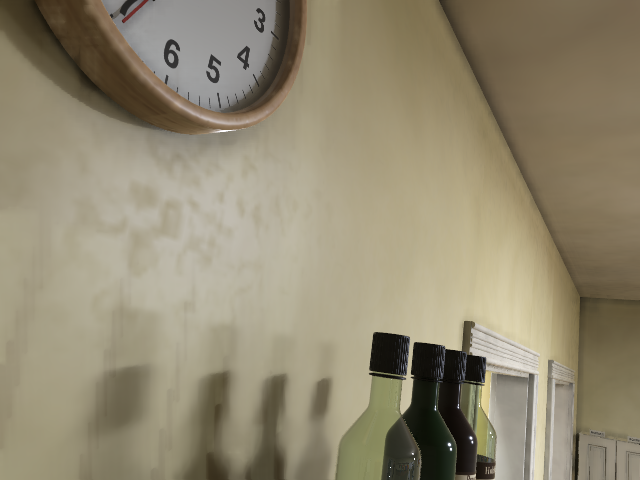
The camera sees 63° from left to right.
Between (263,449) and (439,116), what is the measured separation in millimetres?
783

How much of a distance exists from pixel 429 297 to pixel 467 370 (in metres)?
0.360

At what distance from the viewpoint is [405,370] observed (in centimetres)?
45.6

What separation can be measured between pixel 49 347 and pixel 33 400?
3.6cm

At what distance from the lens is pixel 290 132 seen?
0.618 m

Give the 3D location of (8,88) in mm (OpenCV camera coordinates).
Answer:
(-201, -98, 337)

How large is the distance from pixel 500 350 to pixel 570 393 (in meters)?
2.479

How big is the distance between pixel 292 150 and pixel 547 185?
5.475ft

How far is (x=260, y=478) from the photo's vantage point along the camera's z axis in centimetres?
57.4

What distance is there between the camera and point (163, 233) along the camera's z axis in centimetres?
45.1

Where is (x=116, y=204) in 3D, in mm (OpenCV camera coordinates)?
(-159, -28, 409)

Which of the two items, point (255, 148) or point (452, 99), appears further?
point (452, 99)

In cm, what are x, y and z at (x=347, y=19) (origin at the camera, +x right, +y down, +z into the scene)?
(3.9, -31.2, 73.9)

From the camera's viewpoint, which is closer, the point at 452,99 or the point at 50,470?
the point at 50,470

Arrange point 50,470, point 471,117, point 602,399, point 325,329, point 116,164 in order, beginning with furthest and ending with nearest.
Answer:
1. point 602,399
2. point 471,117
3. point 325,329
4. point 116,164
5. point 50,470

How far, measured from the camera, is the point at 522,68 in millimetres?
1285

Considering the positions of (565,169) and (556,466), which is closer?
(565,169)

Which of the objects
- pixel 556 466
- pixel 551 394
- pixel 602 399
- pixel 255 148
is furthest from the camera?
pixel 602 399

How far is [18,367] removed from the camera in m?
0.345

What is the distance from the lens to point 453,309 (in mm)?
1201

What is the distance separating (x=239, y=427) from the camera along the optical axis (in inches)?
21.33

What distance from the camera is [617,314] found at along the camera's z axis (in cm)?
418.2

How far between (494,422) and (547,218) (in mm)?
954
